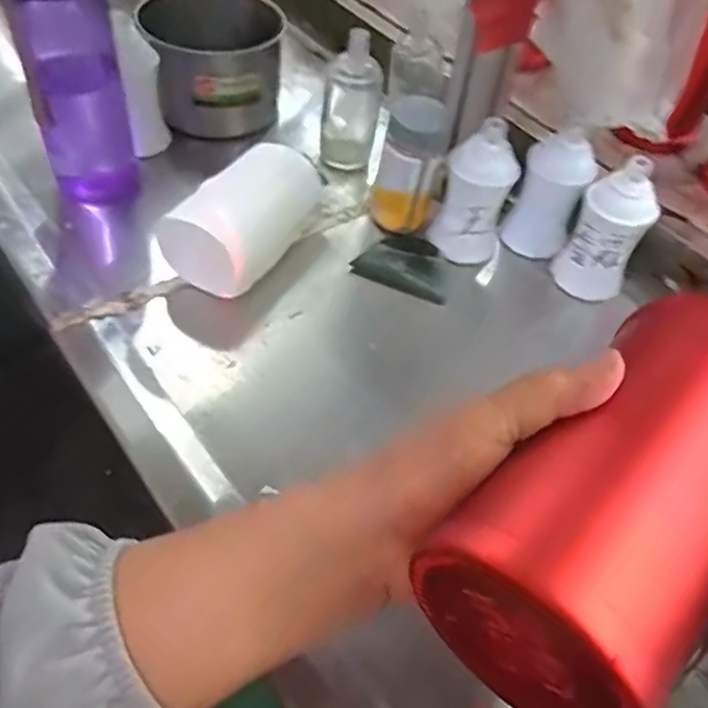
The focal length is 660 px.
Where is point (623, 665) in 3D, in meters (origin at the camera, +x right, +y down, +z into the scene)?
(0.080, 0.093, 0.197)

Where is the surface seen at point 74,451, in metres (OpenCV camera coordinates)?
(-0.419, 0.146, 0.994)

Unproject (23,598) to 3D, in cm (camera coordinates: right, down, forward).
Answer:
(-12.4, 9.2, 24.9)

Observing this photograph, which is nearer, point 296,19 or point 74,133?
point 74,133

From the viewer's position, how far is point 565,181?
21.65 inches

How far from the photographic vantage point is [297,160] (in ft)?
1.824

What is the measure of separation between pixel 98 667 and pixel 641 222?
467mm

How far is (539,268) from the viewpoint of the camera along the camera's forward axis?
0.601 m

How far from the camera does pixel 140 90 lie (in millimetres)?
588

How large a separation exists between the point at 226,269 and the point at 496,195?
0.225 metres

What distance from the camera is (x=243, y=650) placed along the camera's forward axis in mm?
252

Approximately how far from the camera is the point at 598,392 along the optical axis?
24.6 centimetres

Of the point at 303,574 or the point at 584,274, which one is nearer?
the point at 303,574

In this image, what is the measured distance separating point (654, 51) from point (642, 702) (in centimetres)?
38.9

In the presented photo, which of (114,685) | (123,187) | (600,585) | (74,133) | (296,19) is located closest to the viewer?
(600,585)

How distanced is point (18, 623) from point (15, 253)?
1.312 feet

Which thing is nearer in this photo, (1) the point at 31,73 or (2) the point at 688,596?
(2) the point at 688,596

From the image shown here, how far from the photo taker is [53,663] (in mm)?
237

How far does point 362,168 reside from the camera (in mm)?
667

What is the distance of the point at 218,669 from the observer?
0.252m

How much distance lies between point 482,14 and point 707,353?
1.125 ft

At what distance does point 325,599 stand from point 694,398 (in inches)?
6.62

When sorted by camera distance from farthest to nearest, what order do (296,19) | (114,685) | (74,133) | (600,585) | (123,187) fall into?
1. (296,19)
2. (123,187)
3. (74,133)
4. (114,685)
5. (600,585)
